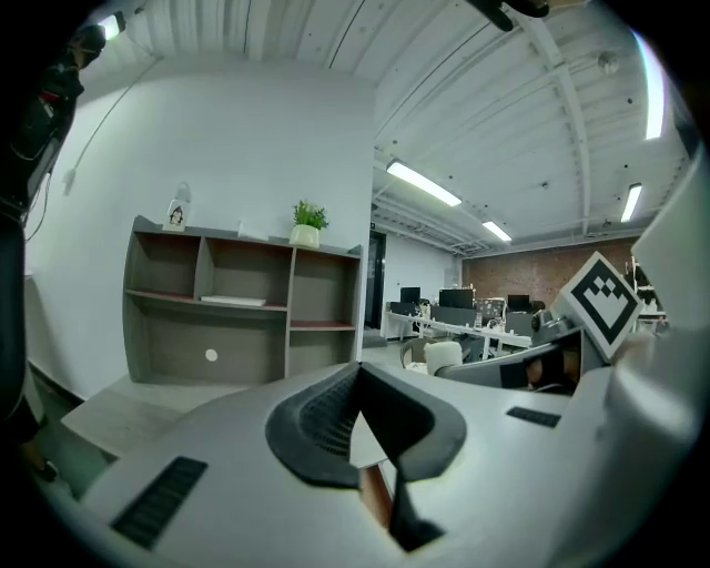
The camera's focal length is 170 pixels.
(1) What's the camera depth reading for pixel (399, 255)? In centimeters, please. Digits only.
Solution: 387.1
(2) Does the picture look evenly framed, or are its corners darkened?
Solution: The corners are darkened by the wide, round view of the lens.
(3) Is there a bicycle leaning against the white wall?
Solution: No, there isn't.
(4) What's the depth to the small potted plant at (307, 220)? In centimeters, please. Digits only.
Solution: 54.6
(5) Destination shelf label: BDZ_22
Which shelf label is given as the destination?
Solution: BDZ_22
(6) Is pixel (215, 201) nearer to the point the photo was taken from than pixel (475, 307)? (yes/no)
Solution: yes
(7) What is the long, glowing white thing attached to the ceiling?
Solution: It is a ceiling light, one of several in the room.
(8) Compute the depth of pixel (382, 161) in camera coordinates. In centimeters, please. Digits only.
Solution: 184.0
